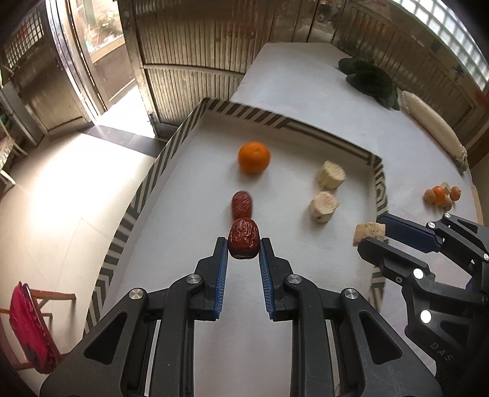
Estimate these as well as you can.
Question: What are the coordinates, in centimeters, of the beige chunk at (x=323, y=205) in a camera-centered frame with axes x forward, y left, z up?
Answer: [16.2, -7.5, -0.6]

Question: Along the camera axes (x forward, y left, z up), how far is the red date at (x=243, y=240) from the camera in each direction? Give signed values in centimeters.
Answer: [11.4, -0.1, -2.5]

